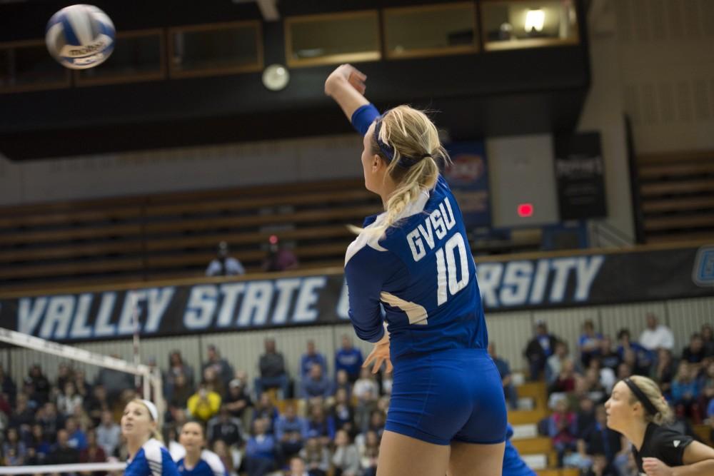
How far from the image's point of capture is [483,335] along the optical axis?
3.09 metres

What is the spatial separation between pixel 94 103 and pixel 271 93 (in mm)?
3876

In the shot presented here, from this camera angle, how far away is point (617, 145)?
2230 centimetres

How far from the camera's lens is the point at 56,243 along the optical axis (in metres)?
23.3

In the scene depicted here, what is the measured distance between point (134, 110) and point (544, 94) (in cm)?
890

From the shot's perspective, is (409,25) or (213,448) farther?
(409,25)

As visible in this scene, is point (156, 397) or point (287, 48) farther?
point (287, 48)

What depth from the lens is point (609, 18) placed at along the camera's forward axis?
21.7 m

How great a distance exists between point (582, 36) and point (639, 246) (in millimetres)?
4620

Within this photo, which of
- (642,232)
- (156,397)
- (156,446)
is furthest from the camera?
(642,232)

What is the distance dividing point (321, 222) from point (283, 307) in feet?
16.1

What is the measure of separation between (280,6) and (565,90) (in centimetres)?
640

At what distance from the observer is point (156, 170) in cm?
2320

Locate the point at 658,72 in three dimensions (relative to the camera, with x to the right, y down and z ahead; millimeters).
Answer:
(7687, -4221, 23094)

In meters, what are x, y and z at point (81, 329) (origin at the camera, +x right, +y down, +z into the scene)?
(-5.67, 1.88, 18.61)

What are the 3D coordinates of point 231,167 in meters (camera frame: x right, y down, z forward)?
(-3.21, -1.81, 23.19)

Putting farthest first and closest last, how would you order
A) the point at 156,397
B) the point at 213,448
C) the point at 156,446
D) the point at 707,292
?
the point at 707,292
the point at 213,448
the point at 156,397
the point at 156,446

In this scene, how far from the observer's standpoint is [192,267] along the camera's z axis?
2284cm

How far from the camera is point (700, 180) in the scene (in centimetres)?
2283

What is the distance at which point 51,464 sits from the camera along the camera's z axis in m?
14.9

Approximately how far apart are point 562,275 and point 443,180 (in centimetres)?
1564

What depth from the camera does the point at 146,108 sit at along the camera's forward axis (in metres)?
19.8

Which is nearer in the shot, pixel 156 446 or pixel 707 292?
pixel 156 446
